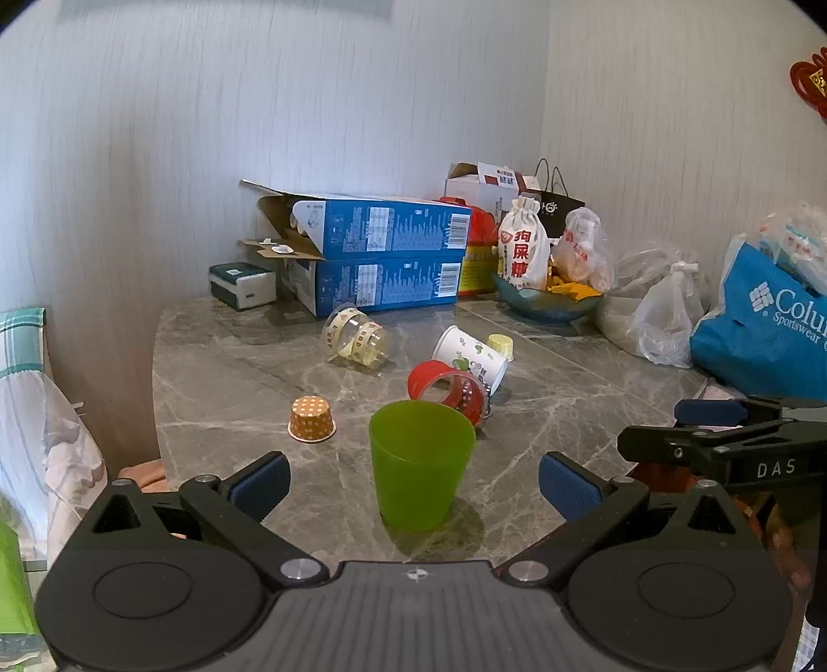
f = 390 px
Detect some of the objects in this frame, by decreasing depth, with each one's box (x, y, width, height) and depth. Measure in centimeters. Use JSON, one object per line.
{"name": "blue bowl", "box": [494, 274, 108, 51], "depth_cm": 71.2}
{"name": "white plastic bag", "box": [498, 196, 52, 95], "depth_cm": 70.7}
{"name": "white plastic bag", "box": [553, 207, 63, 87], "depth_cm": 69.3}
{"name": "white plastic bag", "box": [596, 248, 113, 120], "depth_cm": 67.2}
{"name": "blue cardboard box", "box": [245, 192, 226, 125], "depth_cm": 65.7}
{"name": "clear plastic cup", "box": [323, 303, 70, 65], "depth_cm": 49.8}
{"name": "white paper cup", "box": [433, 325, 75, 69], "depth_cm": 46.6}
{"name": "orange polka-dot paper cup", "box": [288, 395, 47, 48], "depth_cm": 36.3}
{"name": "green plastic cup", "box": [369, 400, 107, 131], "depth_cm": 29.4}

